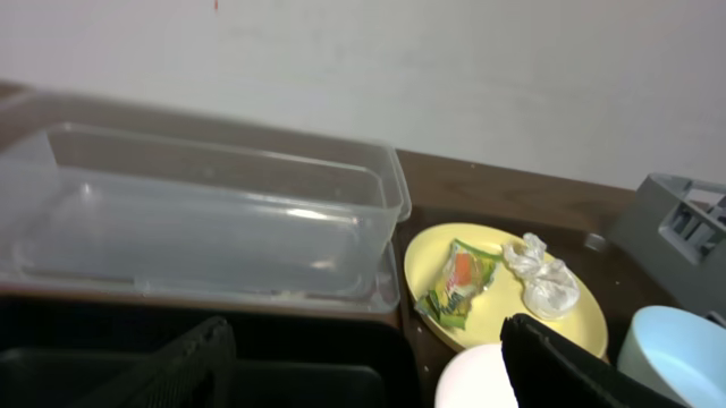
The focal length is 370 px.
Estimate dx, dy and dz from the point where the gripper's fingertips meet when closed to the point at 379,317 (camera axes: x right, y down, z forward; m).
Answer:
(0.012, 0.060, 0.210)

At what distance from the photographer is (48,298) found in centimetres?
22.2

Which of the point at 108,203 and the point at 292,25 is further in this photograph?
the point at 292,25

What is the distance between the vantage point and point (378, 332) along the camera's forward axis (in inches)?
9.73

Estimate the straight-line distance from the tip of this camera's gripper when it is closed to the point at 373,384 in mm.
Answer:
183

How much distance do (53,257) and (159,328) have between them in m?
0.118

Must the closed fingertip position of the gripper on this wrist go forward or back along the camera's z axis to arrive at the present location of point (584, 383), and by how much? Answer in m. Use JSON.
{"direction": "back", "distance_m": 0.033}

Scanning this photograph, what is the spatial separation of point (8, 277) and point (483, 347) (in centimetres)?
34.7

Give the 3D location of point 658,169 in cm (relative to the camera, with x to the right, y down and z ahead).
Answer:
(51.7, -6.2, 64.4)

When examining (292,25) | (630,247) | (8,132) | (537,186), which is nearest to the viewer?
(8,132)

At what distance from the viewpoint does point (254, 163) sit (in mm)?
373

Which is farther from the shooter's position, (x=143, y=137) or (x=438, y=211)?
(x=438, y=211)

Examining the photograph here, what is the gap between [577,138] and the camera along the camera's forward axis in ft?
2.001

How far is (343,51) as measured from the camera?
530 mm

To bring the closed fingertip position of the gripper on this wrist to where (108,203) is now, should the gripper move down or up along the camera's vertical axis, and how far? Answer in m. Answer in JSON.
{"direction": "up", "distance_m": 0.034}

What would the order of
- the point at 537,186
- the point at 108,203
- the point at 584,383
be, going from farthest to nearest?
the point at 537,186, the point at 108,203, the point at 584,383

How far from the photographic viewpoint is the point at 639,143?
0.617 m

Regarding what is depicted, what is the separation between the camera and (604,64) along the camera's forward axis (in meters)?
0.548

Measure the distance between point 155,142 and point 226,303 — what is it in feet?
0.598

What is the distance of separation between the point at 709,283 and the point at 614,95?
0.336 m

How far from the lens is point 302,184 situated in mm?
386

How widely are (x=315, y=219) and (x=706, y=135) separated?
713 mm

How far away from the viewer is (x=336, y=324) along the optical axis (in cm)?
24.7

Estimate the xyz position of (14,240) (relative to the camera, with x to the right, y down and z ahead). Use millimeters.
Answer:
(-257, 26, 266)

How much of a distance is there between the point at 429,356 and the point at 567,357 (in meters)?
0.231

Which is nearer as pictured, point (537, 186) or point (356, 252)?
point (356, 252)

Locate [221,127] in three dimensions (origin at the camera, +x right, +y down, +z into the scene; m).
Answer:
(-0.140, -0.075, 0.355)
